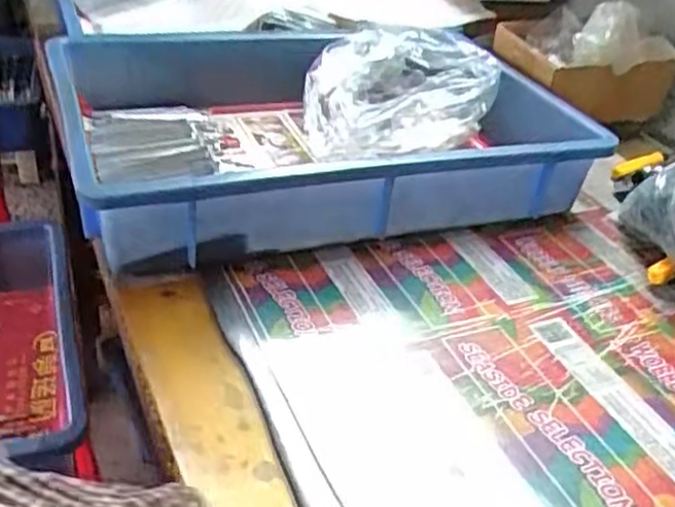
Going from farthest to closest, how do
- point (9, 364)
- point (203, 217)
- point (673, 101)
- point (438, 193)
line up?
1. point (673, 101)
2. point (9, 364)
3. point (438, 193)
4. point (203, 217)

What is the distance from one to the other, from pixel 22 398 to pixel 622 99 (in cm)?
65.3

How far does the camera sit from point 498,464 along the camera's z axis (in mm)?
408

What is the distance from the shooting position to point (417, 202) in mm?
559

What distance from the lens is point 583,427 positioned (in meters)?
0.438

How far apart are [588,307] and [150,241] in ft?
1.055

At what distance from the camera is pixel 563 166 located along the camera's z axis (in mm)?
586

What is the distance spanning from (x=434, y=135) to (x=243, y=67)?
7.93 inches

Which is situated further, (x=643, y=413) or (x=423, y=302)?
(x=423, y=302)

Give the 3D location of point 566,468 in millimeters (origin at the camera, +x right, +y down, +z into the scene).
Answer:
(131, 123, 412)

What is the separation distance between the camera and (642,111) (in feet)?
2.560

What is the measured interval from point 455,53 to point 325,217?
0.886 feet

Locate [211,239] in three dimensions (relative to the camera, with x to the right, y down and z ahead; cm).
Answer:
(-9.0, -1.0, 51.7)

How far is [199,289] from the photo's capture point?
0.505m

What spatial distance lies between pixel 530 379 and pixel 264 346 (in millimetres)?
173

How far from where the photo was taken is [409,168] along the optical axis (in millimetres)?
532

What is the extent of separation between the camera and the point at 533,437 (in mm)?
431

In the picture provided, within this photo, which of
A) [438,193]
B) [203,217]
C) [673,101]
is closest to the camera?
[203,217]

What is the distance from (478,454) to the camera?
411 millimetres

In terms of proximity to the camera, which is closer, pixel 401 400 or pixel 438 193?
pixel 401 400

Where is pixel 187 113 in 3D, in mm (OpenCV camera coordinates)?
(-144, -135, 695)

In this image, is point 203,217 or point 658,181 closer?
point 203,217

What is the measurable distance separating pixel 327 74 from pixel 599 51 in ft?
0.882
